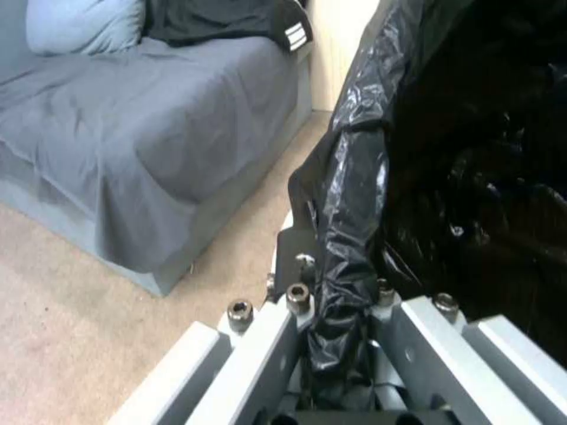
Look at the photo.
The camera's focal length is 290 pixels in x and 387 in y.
In this image, the depth of point (181, 226) is roughly 53.6 cm.
Point (41, 134) is at a depth of 55.2 cm.
The picture puts point (117, 235) at a depth of 49.3 cm.
The camera is separated from point (51, 19) by 101.8 cm.
